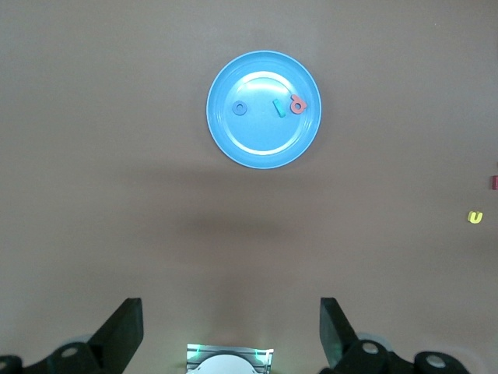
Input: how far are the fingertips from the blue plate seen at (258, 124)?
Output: roughly 41.6 cm
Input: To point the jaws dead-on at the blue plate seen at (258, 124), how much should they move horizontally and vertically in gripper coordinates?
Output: right by 2.3 cm, up by 14.6 cm
